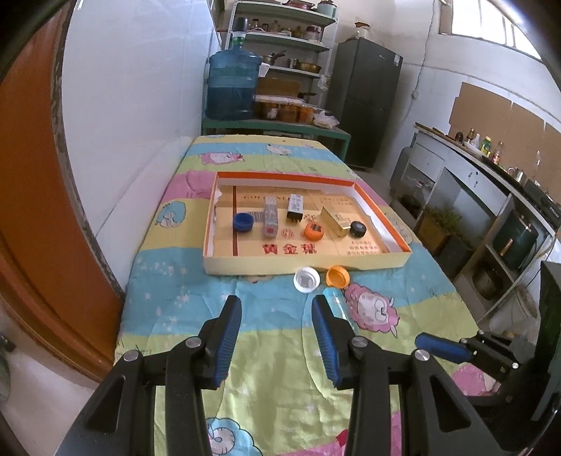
Q: At what distance from the camera does the spot at pixel column 129, row 343 appear in m? Answer in a sentence.
A: I'd say 0.16 m.
Q: Is it the spot at pixel column 325, row 180 or the spot at pixel column 336, row 245 that's farther from the camera? Answer in a sentence.
A: The spot at pixel column 325, row 180, it's more distant.
Q: camera to the spot at pixel column 287, row 237 distance pls
Give it in m. Tell me briefly.
A: Somewhere near 0.32 m.
